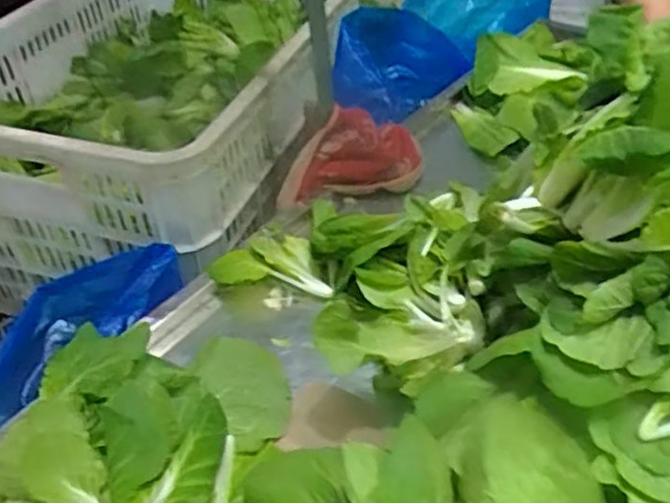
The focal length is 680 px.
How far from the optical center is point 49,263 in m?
0.838

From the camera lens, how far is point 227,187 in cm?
77.8

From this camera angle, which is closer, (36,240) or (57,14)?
(36,240)

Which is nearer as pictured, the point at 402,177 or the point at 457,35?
the point at 402,177

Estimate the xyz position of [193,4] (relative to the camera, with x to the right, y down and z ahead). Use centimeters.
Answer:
(-23.3, -40.9, 114.3)

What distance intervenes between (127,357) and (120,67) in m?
0.543

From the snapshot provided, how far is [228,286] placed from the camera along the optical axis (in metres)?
0.687

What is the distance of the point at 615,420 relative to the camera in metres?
0.386

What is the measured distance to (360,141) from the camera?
0.764 m

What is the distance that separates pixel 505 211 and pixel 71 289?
20.51 inches

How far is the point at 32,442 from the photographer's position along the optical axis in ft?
1.702

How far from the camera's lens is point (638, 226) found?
42.4 centimetres

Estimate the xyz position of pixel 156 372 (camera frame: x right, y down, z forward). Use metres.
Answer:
(-0.147, 0.100, 0.571)

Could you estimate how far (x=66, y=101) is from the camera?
35.77 inches

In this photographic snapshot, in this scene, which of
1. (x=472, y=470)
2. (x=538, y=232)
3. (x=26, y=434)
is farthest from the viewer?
(x=26, y=434)

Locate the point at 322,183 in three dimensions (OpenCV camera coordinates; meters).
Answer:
(-0.014, -0.078, 0.784)

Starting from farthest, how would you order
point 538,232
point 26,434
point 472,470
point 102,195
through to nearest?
1. point 102,195
2. point 26,434
3. point 538,232
4. point 472,470

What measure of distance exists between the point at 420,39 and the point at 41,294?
2.146 ft

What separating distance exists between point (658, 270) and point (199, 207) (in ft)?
1.524

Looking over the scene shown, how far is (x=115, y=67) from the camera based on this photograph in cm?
98.1

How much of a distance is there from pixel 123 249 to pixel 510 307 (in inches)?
16.78

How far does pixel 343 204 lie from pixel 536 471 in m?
0.474

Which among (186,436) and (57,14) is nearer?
(186,436)
